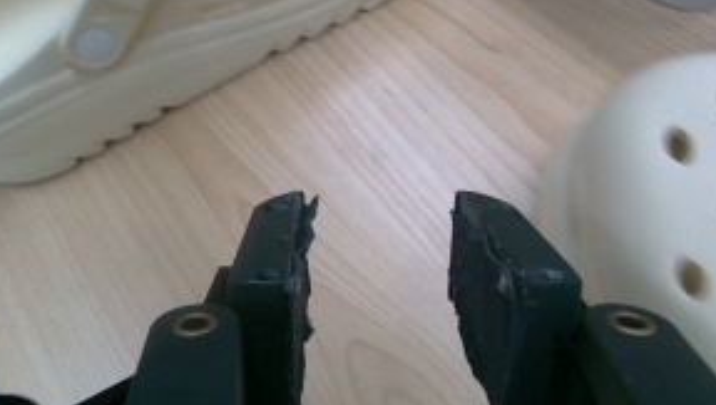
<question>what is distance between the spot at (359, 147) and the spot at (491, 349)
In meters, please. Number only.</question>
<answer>0.155</answer>
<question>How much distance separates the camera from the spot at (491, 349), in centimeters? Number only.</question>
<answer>8.5</answer>
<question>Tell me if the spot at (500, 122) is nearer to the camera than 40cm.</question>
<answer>Yep.</answer>
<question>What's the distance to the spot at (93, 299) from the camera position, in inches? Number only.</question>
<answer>8.8</answer>
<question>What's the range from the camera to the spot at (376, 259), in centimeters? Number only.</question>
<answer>21.0</answer>
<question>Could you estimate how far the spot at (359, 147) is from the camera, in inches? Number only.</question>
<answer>9.1</answer>
